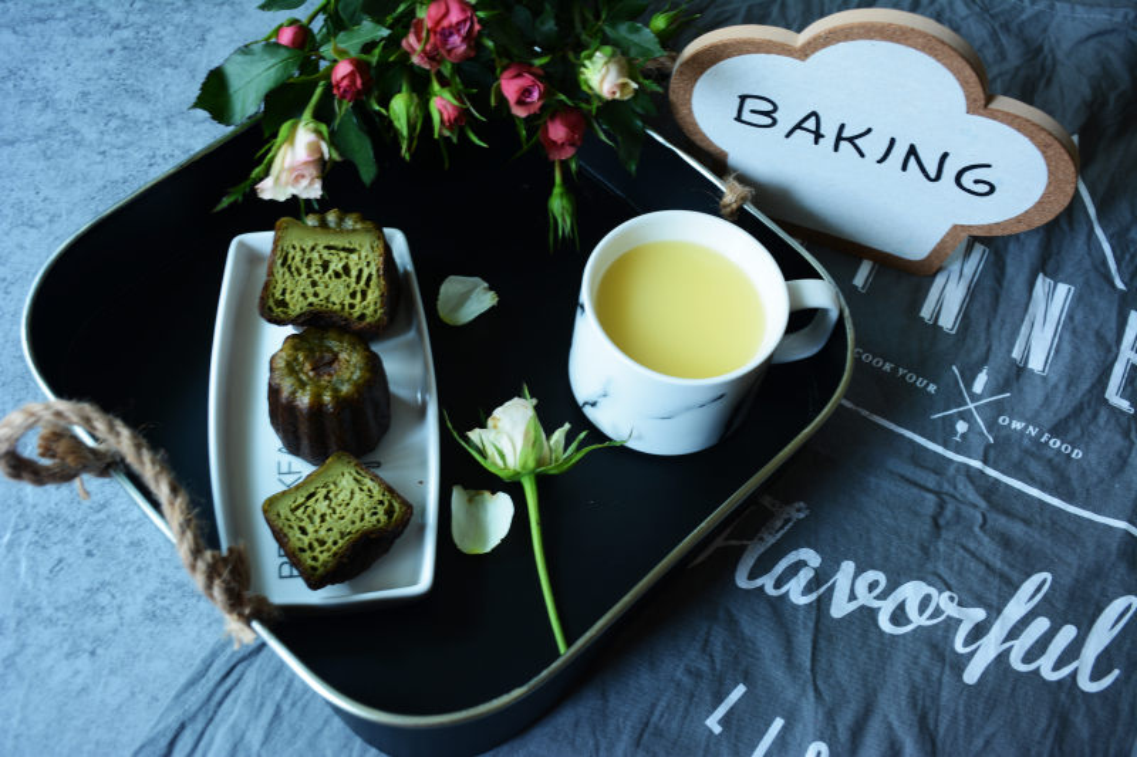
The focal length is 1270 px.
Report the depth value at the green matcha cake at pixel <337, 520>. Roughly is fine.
The camera is separated from the green matcha cake at pixel <337, 520> by 0.51 m.
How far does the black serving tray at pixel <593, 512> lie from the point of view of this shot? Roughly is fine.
The black serving tray at pixel <593, 512> sits 0.56 m from the camera.
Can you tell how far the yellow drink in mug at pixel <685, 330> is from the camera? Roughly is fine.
The yellow drink in mug at pixel <685, 330> is at a depth of 0.54 m.
